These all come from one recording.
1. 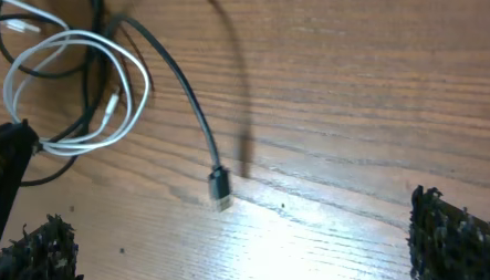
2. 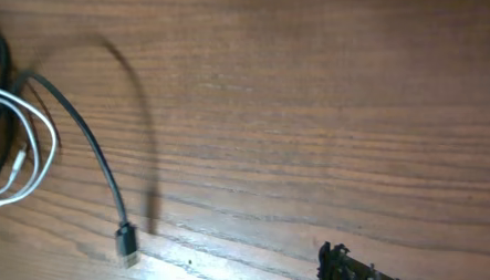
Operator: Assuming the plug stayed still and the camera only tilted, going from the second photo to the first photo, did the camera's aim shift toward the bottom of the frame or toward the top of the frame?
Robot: Toward the bottom of the frame
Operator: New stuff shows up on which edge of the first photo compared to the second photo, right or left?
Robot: Left
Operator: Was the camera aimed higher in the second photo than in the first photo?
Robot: Yes
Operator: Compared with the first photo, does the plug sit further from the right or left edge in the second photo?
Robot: Right
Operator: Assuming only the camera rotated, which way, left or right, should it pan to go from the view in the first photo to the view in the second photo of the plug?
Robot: Right
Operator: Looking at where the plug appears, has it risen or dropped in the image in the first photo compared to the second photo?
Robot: Risen
